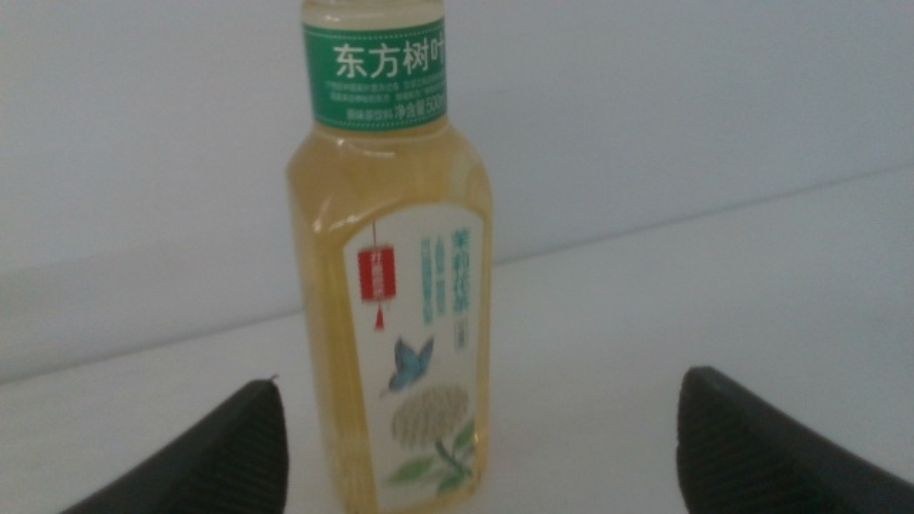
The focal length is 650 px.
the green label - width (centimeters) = 2.7
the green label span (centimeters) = 3.9
